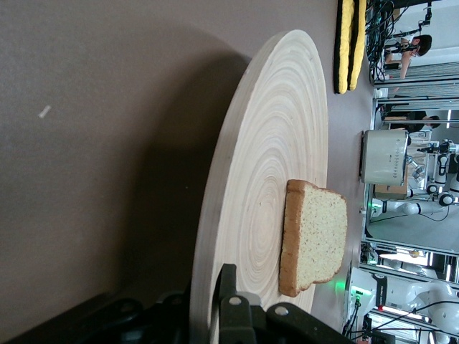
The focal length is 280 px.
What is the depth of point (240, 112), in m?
0.120
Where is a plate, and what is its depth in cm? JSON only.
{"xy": [272, 142], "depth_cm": 23.1}
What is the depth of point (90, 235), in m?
0.117
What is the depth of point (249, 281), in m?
0.216
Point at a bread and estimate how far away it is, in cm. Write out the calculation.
Location: (315, 241)
Endpoints: (309, 287), (318, 188)
Apparent size = √((318 - 309)² + (287 - 188)²) = 99 px
Real size ≈ 10.4 cm
Depth = focal length × real size / apparent size = 280 × 10.4 / 99 = 29.4 cm
